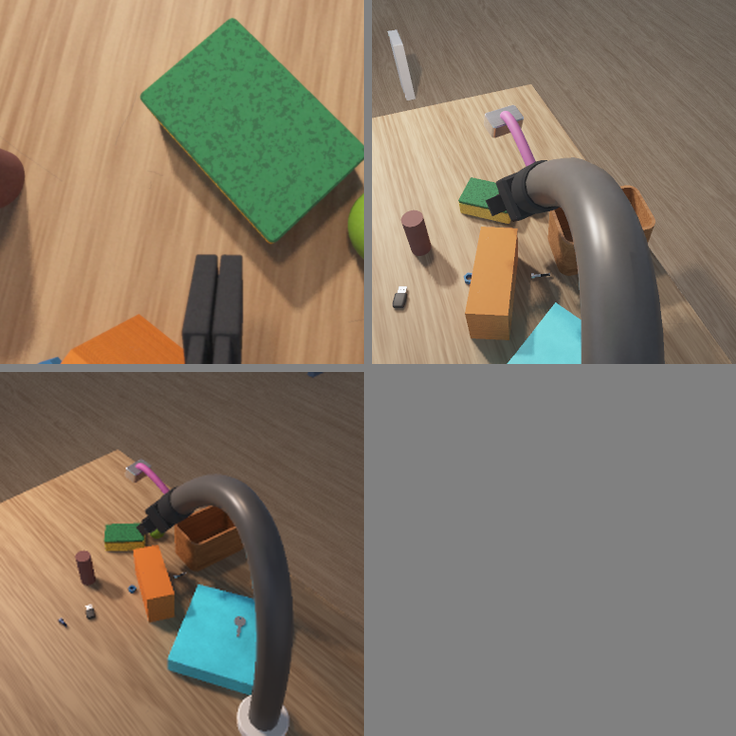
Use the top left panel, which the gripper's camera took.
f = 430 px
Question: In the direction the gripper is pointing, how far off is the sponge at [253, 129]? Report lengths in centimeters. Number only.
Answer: 8.1

